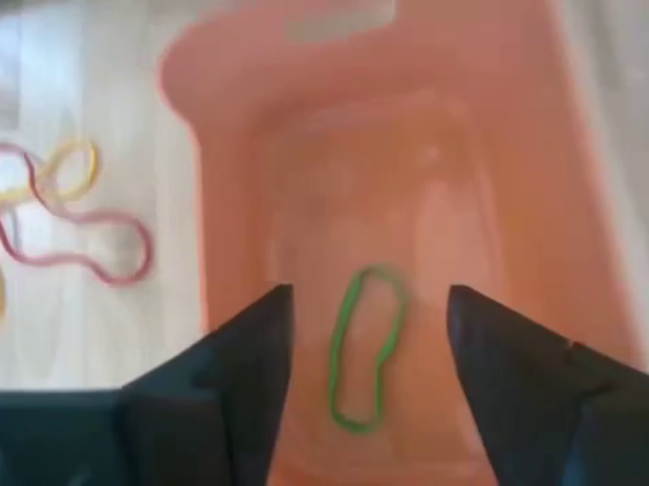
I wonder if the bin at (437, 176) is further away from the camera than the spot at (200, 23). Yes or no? Yes
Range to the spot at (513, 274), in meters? Around 0.191 m
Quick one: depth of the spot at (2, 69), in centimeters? Around 28.7 cm
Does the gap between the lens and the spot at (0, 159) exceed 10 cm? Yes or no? Yes
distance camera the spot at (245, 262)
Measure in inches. Around 8.6 in
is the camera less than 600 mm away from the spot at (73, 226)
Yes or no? Yes
